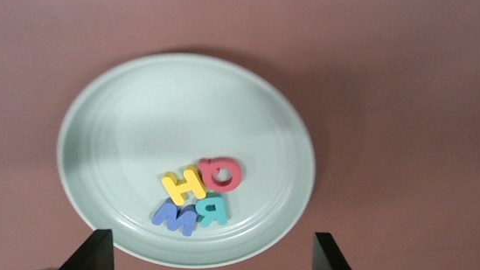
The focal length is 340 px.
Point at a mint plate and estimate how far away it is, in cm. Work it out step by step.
Location: (128, 118)
Opposite edges: (62, 123), (309, 199)
Size in the image = √((309 - 62)² + (199 - 123)²) = 258 px
Physical size ≈ 19.8 cm
Depth = focal length · physical size / size in the image = 340 · 19.8 / 258 = 26.1 cm
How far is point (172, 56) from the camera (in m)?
0.228
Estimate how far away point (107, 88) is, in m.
0.249
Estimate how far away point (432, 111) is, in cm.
27.7
